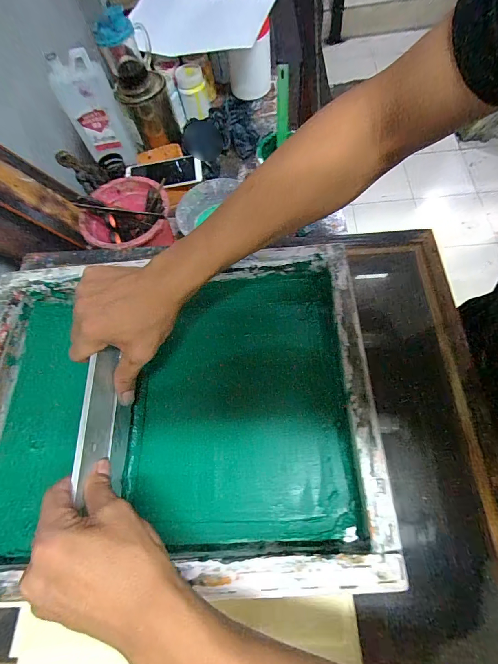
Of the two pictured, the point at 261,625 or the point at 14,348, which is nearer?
the point at 261,625

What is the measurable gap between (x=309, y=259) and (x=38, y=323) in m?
0.367

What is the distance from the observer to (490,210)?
4.963ft

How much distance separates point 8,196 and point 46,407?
36.9 centimetres

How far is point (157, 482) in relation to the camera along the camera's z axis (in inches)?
13.32

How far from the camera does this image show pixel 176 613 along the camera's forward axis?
0.195 metres

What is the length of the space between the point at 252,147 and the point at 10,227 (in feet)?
1.690

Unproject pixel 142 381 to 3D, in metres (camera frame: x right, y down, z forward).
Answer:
(-0.127, 0.059, 0.381)

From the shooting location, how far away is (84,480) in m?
0.261

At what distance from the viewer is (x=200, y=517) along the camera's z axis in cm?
32.3

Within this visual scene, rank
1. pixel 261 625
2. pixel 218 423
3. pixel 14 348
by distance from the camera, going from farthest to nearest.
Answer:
pixel 14 348 → pixel 218 423 → pixel 261 625

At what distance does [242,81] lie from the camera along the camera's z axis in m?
0.790

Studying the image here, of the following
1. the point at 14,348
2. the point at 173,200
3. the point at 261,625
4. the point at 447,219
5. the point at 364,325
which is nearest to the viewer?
the point at 261,625

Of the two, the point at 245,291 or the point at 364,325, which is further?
the point at 364,325

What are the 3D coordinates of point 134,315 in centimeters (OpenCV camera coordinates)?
(-10.5, -1.5, 29.5)

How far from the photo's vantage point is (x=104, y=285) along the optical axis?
0.974 feet

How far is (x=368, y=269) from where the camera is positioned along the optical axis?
0.451m

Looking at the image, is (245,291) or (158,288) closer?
(158,288)

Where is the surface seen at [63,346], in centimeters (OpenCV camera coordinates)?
(-25.2, 2.0, 43.7)

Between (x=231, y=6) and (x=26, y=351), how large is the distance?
90.1 cm

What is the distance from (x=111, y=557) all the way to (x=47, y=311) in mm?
341

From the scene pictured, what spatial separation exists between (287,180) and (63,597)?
1.079 feet

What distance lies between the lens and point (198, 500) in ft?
1.088
